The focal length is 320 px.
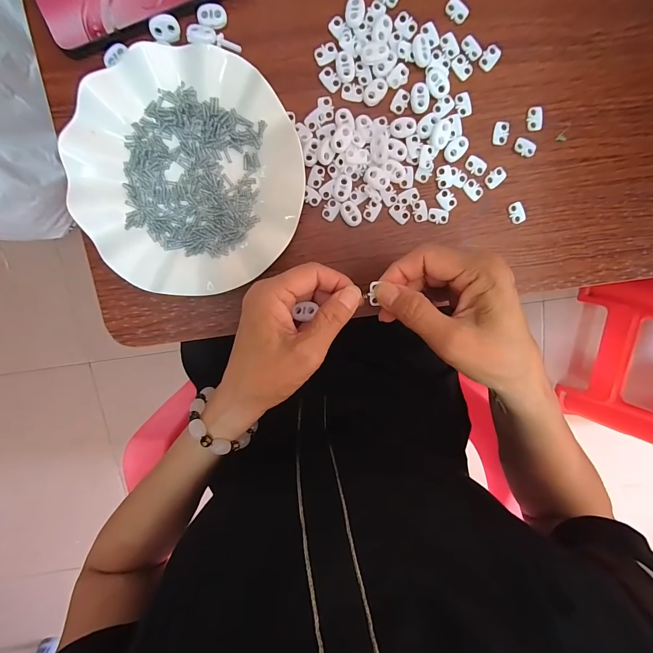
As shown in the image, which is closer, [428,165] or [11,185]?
[428,165]

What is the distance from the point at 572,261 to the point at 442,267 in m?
0.190

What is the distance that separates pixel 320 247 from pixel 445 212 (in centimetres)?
11.8

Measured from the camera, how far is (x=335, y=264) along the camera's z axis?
1.014 feet

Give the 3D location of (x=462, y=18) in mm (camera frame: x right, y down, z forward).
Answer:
(113, -255, 269)

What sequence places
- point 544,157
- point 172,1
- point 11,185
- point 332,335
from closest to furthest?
point 332,335
point 172,1
point 544,157
point 11,185

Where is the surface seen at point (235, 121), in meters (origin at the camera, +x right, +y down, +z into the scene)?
(-0.074, -0.169, 0.266)

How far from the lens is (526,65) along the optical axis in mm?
282

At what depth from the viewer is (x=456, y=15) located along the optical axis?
0.269 meters

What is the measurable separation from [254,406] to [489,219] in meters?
0.265

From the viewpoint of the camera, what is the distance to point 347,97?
277mm

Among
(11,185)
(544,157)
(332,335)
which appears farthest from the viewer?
(11,185)

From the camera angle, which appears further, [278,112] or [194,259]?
[194,259]

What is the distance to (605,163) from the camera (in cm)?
29.6

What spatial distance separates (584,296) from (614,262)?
644mm

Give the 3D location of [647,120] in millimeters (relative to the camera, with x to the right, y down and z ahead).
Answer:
(291, -187, 294)

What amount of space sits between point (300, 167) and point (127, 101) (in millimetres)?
146

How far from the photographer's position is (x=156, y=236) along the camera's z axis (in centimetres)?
28.2

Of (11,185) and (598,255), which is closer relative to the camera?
(598,255)

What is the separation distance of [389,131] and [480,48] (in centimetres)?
9.9

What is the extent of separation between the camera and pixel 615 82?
11.33 inches

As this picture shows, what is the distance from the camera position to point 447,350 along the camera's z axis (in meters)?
0.200

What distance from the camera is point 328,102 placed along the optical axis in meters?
0.277
